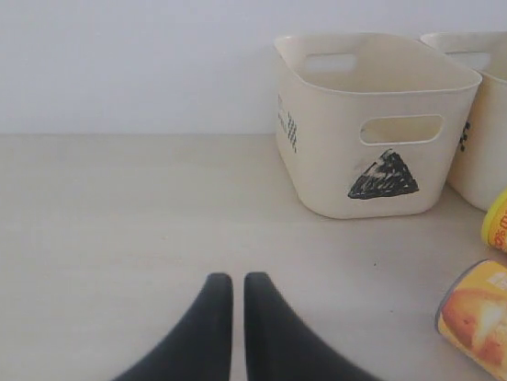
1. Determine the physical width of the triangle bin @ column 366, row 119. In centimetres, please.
22.4 cm
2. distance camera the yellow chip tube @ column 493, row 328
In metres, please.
0.289 m
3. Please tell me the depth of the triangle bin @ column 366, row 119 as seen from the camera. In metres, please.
0.401 m
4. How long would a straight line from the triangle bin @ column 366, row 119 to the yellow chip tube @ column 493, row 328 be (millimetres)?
195 mm
